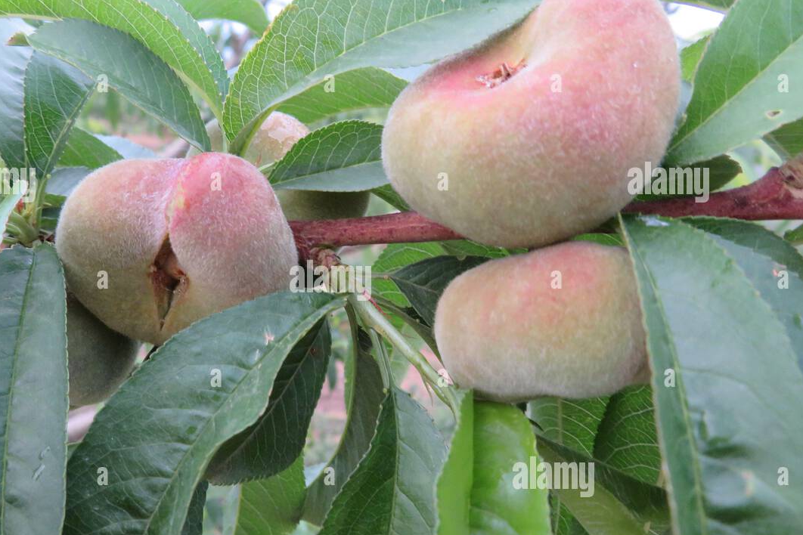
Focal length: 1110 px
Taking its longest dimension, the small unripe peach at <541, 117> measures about 5.4 cm.
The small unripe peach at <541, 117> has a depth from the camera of 18.6 cm.
